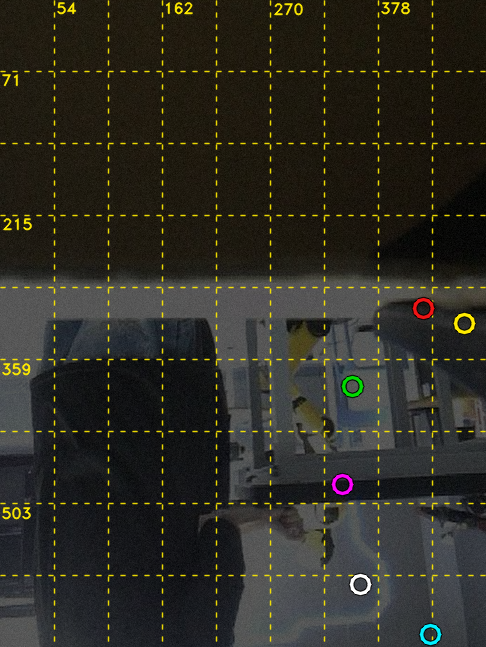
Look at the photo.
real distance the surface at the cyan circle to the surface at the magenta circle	13 feet.
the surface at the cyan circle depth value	17 feet.
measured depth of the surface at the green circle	13 feet.
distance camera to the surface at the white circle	17 feet.
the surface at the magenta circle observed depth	6 feet.
